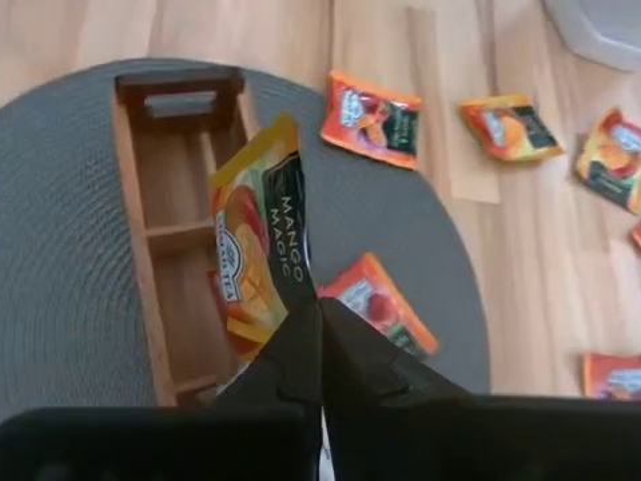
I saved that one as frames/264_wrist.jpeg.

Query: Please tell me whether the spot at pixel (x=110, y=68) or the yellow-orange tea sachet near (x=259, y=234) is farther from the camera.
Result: spot at pixel (x=110, y=68)
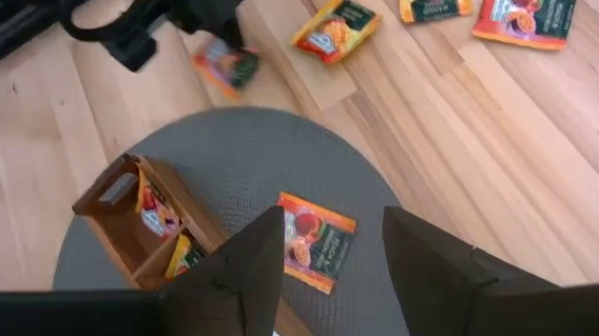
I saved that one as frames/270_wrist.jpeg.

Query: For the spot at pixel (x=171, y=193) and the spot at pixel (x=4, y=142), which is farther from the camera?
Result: spot at pixel (x=4, y=142)
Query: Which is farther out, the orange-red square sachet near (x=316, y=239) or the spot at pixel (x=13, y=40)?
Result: spot at pixel (x=13, y=40)
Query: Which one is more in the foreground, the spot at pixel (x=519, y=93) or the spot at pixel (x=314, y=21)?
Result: spot at pixel (x=519, y=93)
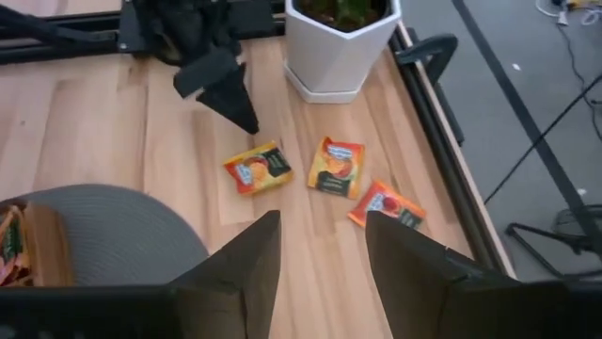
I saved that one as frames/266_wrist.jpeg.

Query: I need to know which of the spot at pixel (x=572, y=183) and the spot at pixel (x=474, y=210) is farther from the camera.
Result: spot at pixel (x=572, y=183)
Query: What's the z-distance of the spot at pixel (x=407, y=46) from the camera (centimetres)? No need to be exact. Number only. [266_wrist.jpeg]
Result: 48
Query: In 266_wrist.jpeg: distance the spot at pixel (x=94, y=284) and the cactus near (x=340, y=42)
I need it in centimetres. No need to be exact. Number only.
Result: 38
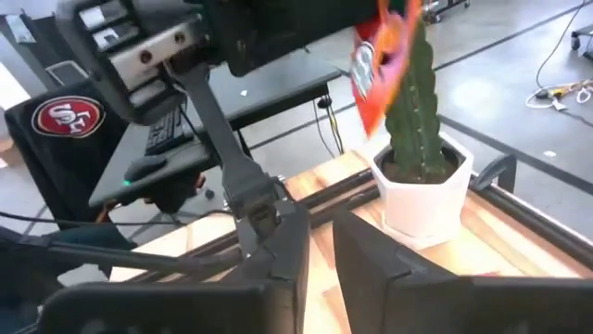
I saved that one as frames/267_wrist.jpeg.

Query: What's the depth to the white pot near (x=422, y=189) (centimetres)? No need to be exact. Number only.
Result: 40
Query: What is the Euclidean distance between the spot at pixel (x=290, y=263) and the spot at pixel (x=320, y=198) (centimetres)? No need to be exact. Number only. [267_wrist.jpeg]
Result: 56
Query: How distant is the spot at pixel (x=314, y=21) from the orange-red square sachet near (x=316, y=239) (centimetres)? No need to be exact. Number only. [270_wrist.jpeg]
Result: 22
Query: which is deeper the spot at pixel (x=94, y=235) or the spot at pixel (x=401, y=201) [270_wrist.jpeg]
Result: spot at pixel (x=94, y=235)
